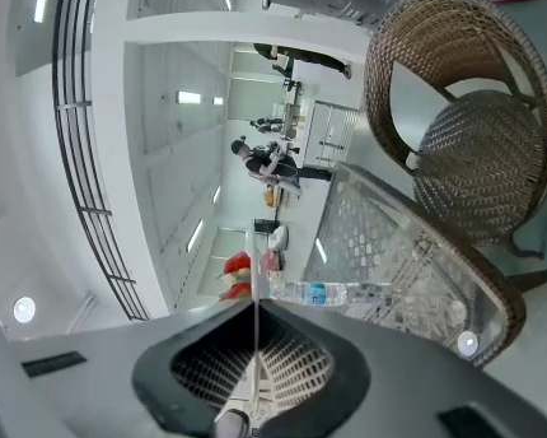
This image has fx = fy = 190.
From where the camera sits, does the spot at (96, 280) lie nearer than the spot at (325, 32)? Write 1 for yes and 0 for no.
0
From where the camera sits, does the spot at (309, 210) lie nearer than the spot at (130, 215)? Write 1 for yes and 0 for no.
0
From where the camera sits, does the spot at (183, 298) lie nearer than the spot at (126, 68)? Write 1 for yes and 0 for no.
0
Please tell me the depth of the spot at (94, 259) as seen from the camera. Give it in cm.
261 cm
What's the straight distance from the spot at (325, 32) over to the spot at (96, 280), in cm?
522 cm
